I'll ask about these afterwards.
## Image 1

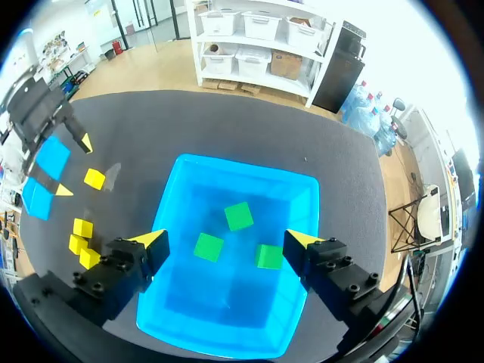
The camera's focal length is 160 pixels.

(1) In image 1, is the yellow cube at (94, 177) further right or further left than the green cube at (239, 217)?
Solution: left
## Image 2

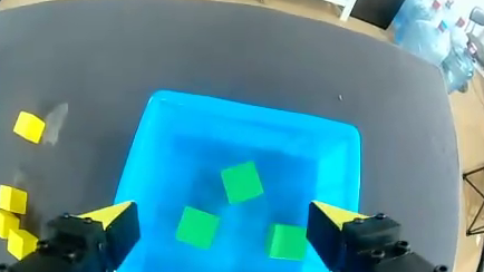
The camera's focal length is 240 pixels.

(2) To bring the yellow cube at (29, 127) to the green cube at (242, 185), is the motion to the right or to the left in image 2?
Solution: right
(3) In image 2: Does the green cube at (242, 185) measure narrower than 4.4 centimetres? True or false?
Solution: true
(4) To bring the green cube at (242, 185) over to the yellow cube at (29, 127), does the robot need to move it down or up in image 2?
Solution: up
